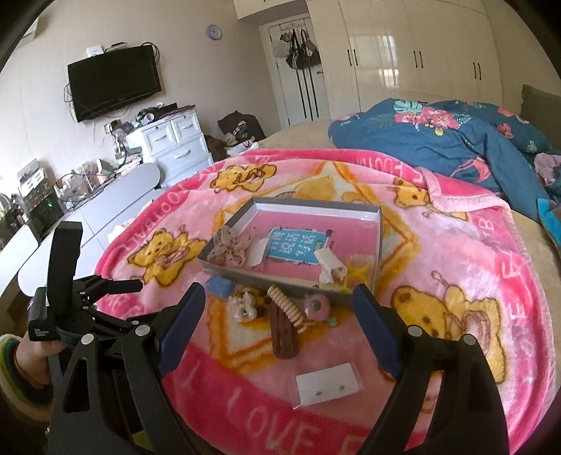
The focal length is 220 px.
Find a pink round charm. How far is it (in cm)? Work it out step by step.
Pixel: (316, 305)
Edges: (303, 308), (330, 308)
Size in the image = 330 - 303 = 27 px
Real size ≈ 3.5 cm
Distance from the camera = focal length * real size / size in the image = 220 * 3.5 / 27 = 28.5 cm
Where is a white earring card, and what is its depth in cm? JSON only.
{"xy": [328, 384], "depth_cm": 18.8}
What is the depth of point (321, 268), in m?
0.354
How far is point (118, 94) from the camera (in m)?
1.015
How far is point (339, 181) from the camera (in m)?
0.596
